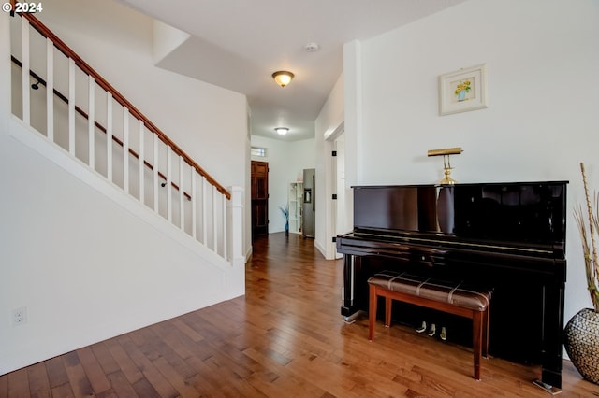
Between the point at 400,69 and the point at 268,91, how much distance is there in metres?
2.16

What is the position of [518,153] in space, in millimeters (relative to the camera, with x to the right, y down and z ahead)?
(1599, -331, 1946)

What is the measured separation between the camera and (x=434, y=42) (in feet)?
7.52

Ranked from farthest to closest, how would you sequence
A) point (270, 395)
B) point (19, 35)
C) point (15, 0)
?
point (19, 35) → point (15, 0) → point (270, 395)

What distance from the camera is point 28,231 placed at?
1.87 metres

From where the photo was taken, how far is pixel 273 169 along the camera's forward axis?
7.65 meters

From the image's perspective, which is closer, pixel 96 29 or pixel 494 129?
pixel 494 129

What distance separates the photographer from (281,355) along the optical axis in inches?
76.1

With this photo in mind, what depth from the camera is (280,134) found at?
6617mm

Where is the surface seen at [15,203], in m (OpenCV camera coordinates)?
(-1.94, 0.03, 1.83)

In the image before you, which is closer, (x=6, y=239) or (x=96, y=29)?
(x=6, y=239)

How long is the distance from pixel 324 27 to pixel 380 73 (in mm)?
682

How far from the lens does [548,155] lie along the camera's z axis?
6.05 feet

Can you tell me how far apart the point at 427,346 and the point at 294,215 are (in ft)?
19.3

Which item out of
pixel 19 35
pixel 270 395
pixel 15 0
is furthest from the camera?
pixel 19 35

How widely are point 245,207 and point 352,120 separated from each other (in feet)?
8.67

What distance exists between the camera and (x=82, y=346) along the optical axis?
207cm

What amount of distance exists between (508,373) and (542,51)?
2.18m

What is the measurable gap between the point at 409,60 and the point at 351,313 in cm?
240

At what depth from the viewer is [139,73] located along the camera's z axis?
128 inches

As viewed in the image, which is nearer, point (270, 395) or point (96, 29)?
point (270, 395)

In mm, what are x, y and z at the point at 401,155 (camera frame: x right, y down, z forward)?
(958, -407, 2498)

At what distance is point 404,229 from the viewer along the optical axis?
7.27 ft
